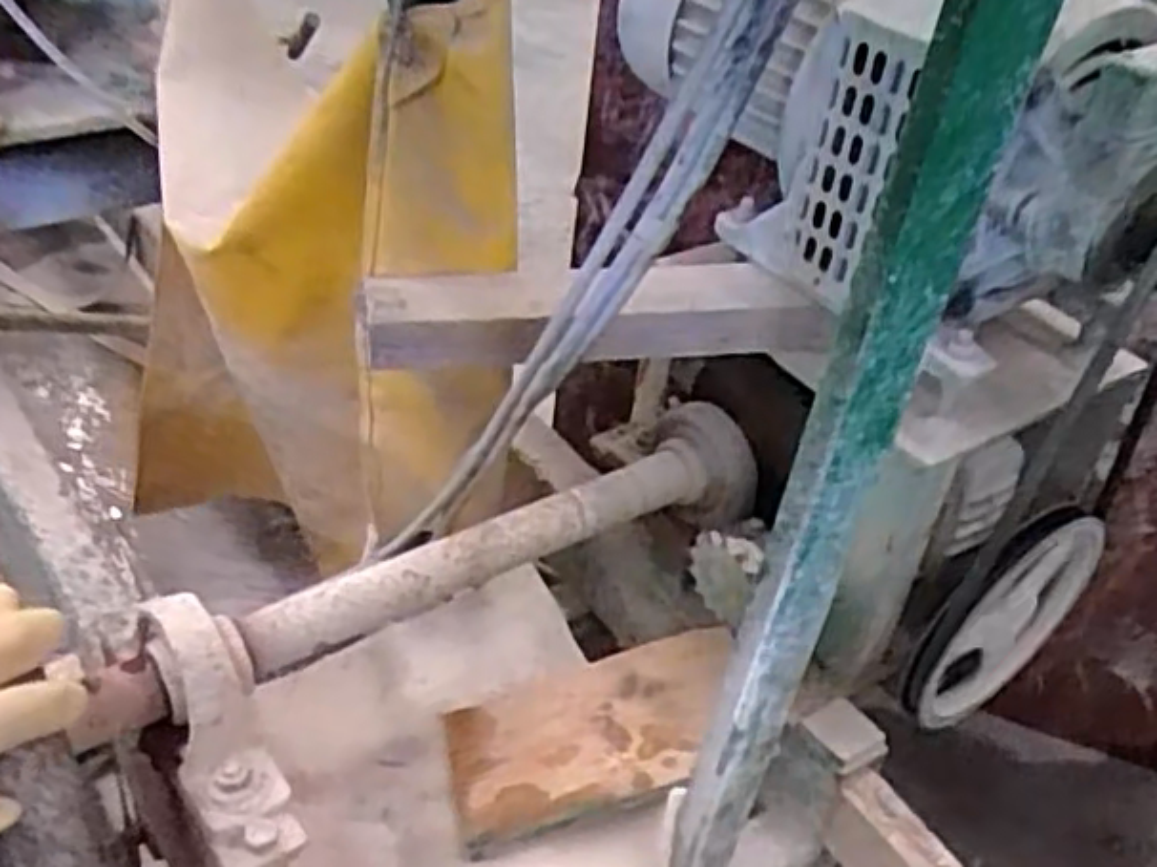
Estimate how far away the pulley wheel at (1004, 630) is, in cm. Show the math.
Edge pixels: (908, 712), (1102, 519)
Actual size ~ 21.7 cm
Size in the image = sqrt((1102 - 908)**2 + (712 - 519)**2) = 274 px
Focal length ~ 1130 px
Depth = focal length * actual size / size in the image = 1130 * 21.7 / 274 = 89.5 cm
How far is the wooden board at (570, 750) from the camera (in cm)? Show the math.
Edge pixels: (449, 765), (723, 673)
Actual size ~ 22.6 cm
Size in the image = sqrt((723 - 449)**2 + (765 - 673)**2) = 289 px
Depth = focal length * actual size / size in the image = 1130 * 22.6 / 289 = 88.4 cm
